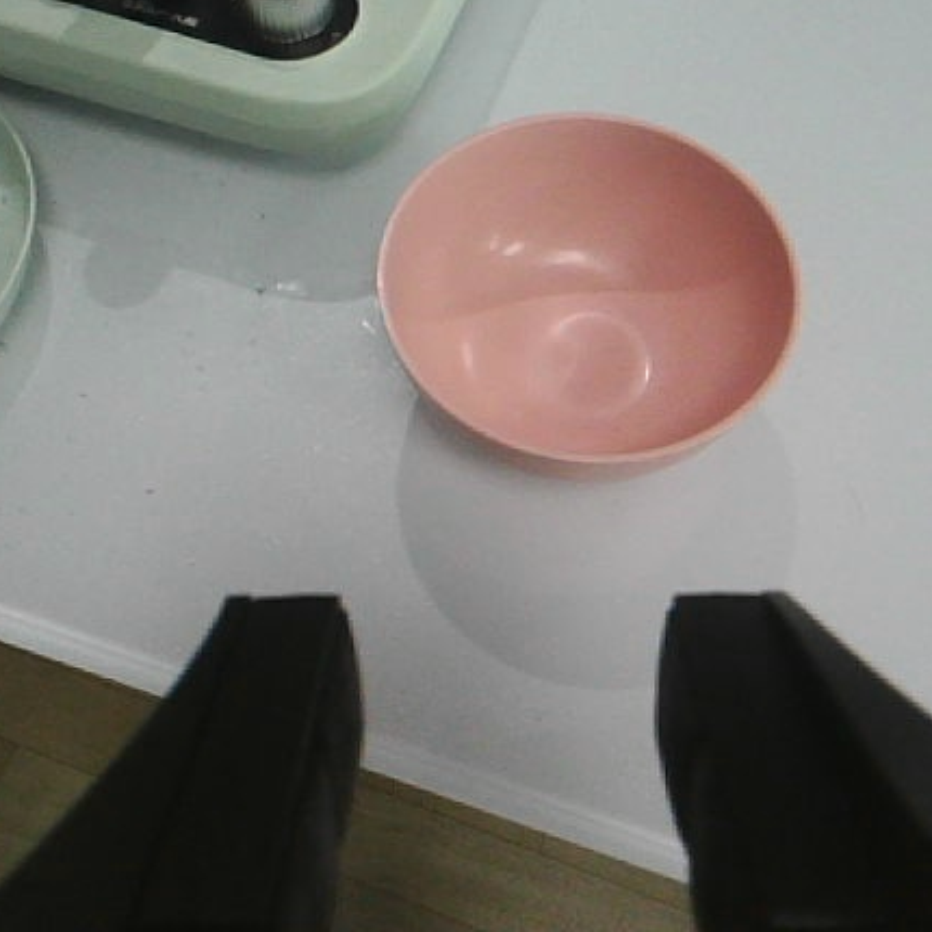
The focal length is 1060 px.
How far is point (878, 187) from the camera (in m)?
0.44
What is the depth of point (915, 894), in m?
0.07
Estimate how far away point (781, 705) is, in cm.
9.4
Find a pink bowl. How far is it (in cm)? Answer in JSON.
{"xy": [588, 280], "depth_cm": 39.4}
